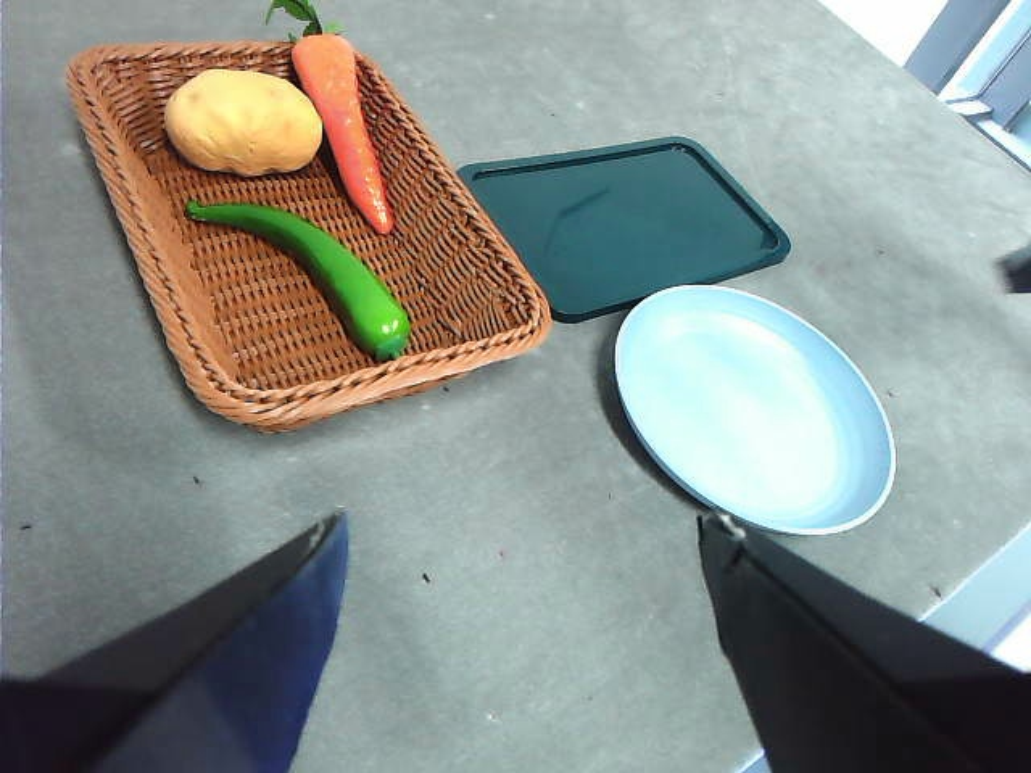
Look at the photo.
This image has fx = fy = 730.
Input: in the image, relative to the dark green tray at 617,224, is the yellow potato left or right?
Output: Left
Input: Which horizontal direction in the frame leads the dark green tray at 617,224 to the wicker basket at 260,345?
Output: Left
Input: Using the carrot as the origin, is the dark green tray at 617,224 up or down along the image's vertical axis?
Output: Down
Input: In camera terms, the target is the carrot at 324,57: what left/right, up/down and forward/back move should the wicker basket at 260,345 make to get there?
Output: 0.015 m right, then 0.194 m up, then 0.075 m forward
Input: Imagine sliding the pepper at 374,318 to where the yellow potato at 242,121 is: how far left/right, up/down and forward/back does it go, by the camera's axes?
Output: 0.088 m left, then 0.122 m up, then 0.041 m forward
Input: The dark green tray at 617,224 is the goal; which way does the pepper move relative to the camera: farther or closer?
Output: Farther
